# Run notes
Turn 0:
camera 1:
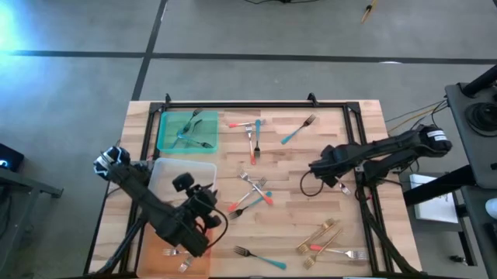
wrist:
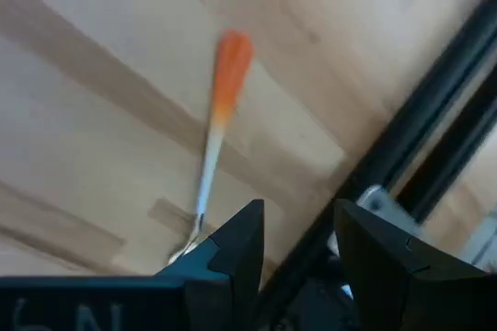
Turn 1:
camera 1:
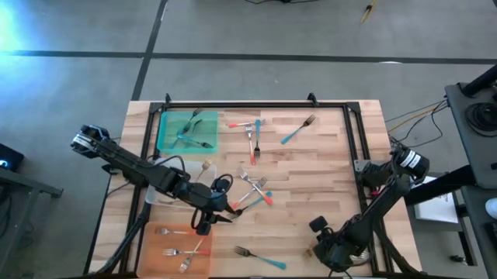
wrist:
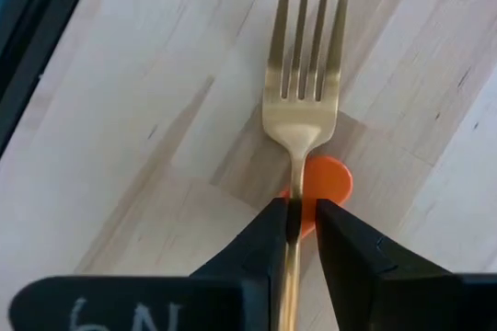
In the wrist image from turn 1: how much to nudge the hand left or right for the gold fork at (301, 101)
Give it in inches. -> 0.1 inches to the left
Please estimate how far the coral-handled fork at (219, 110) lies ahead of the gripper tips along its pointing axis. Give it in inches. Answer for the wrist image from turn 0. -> 2.5 inches
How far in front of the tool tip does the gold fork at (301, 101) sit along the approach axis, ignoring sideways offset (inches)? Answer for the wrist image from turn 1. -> 0.4 inches
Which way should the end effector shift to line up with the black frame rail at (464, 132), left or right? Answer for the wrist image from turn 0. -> Right
